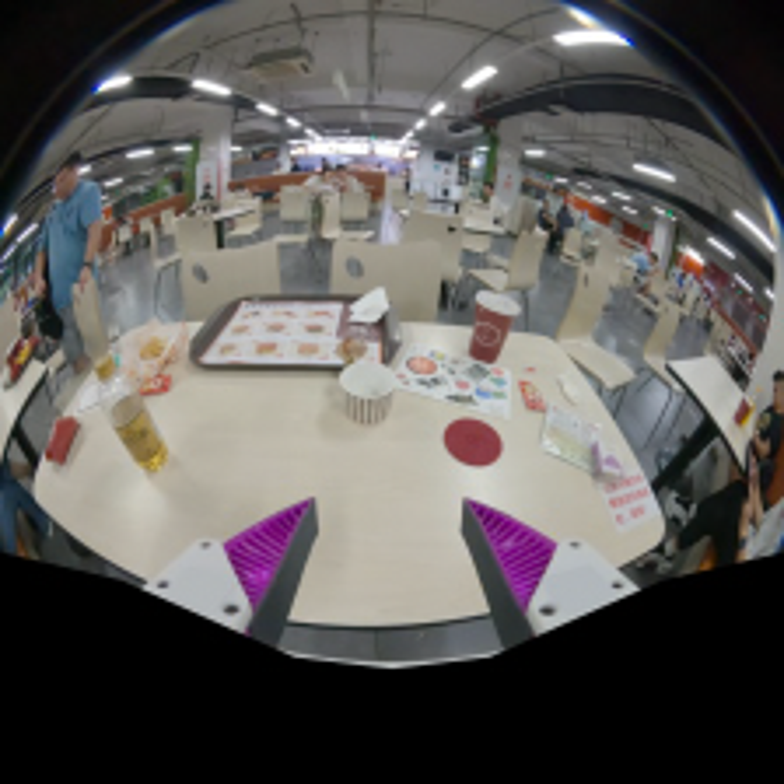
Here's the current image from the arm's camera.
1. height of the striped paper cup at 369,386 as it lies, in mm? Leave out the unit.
62
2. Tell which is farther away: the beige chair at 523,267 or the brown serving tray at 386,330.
beige chair
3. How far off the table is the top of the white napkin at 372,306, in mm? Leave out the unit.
40
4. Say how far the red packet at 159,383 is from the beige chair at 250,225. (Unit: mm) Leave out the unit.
3439
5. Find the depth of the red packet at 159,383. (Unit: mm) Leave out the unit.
435
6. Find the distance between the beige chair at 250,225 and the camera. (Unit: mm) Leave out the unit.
2960
